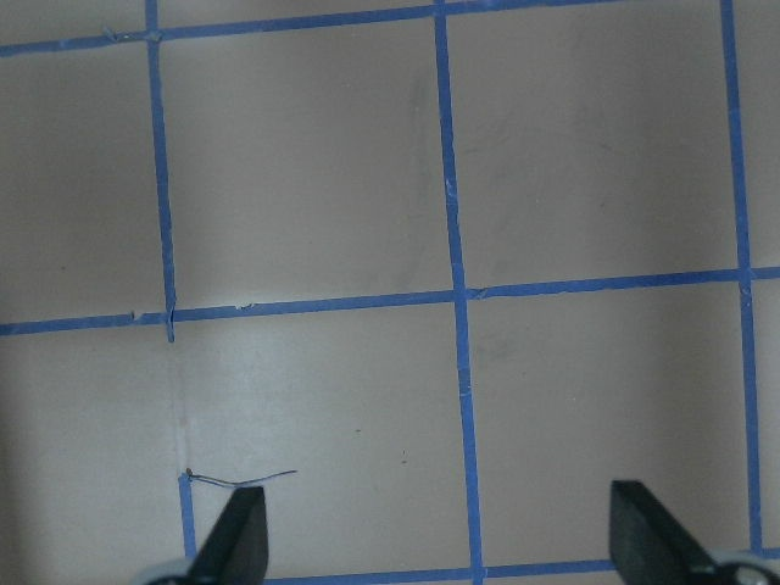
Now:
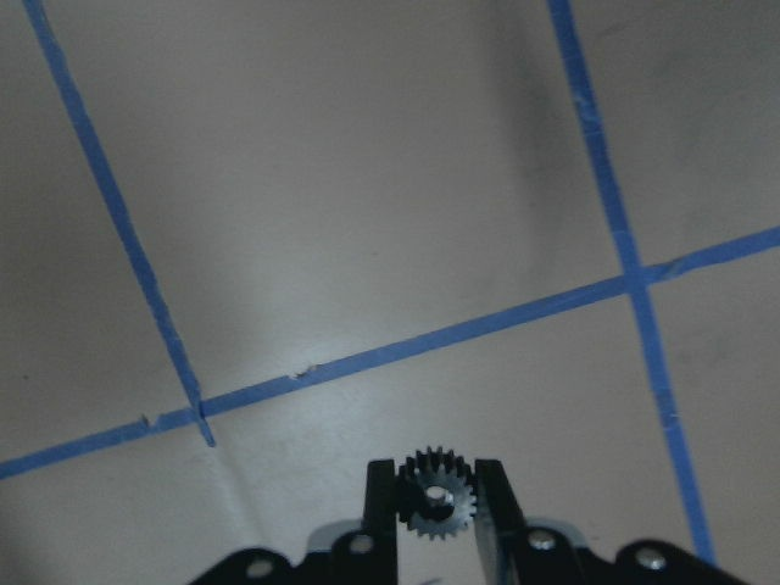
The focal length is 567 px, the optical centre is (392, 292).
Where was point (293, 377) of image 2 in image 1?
[238, 307]
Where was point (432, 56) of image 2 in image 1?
[370, 138]
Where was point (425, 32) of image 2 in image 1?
[369, 124]
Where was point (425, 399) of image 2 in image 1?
[318, 341]
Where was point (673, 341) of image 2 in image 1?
[476, 339]
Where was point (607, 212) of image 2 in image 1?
[450, 250]
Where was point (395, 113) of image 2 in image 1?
[341, 164]
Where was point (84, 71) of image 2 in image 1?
[168, 93]
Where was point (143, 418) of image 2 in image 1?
[131, 313]
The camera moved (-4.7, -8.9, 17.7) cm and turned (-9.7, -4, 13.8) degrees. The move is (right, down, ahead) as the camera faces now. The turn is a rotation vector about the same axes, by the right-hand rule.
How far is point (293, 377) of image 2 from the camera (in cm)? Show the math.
In image 1: (238, 307)
Lens distortion: small
Corrected for the turn = (238, 307) rotated by (9.7, 4, -13.8) degrees = (275, 243)
Shift in y = 243 - 377 = -134 px
Pixels from centre = 243 - 292 = -49 px
Depth = (focal length * move down - pixels from centre * move ahead) / shift = (567 * (-8.9) - (-49) * 17.7) / (-134) = (-5046.3 - (-867.3)) / (-134) = -4179 / (-134) = 31.2 cm
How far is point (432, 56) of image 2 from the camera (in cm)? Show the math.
In image 1: (370, 138)
Lens distortion: small
Corrected for the turn = (370, 138) rotated by (9.7, 4, -13.8) degrees = (359, 36)
Shift in x = 359 - 432 = -73 px
Pixels from centre = 359 - 392 = -33 px
Depth = (focal length * move right - pixels from centre * move ahead) / shift = (567 * (-4.7) - (-33) * 17.7) / (-73) = (-2664.9 - (-584.1)) / (-73) = -2080.8 / (-73) = 28.5 cm
